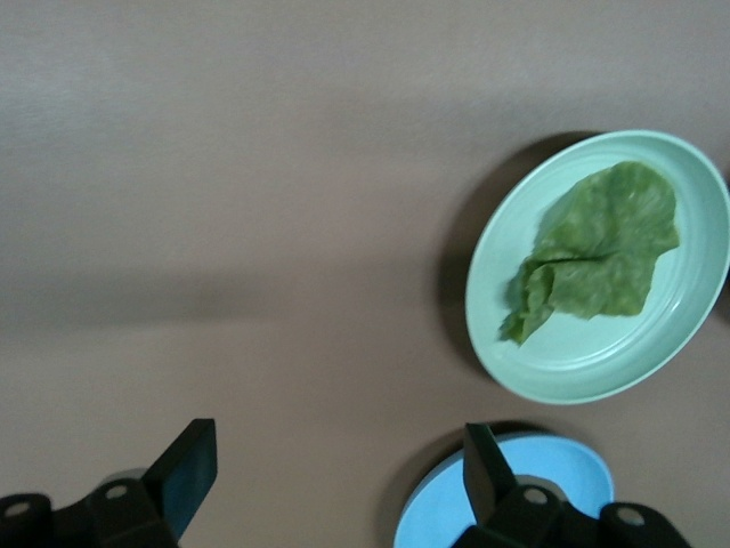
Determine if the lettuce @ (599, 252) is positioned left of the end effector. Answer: No.
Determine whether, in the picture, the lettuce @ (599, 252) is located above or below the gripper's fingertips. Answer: The lettuce @ (599, 252) appears above the gripper's fingertips in the picture.
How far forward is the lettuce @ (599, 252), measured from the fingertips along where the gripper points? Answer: That'd be 14.8 cm.
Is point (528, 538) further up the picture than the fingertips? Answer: No.
